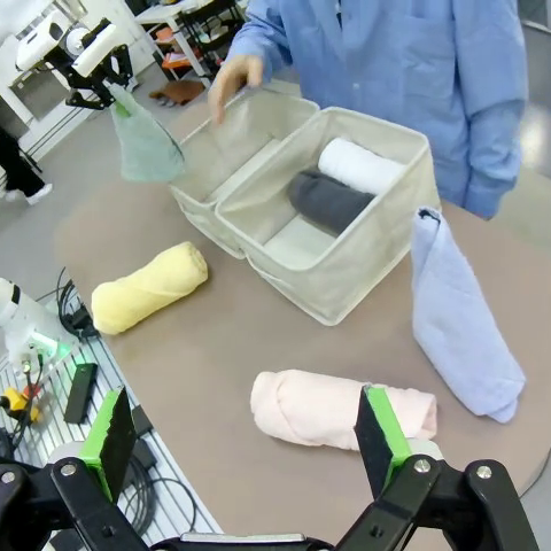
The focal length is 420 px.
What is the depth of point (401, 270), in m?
0.597
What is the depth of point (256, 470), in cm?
52.7
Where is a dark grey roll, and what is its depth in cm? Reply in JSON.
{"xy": [326, 199], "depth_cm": 63.4}
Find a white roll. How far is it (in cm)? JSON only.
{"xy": [361, 164], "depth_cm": 61.0}
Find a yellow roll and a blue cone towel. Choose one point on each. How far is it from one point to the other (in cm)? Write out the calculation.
Yellow roll: pixel (146, 288), depth: about 71.1 cm
Blue cone towel: pixel (459, 316), depth: about 41.3 cm
Gap across the image: about 40.2 cm
Depth gap = 71.1 - 41.3 = 29.8 cm
Straight-line distance = sqrt(gap across the image^2 + depth gap^2) = sqrt(40.2^2 + 29.8^2) = 50.0 cm
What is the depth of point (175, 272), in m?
0.701
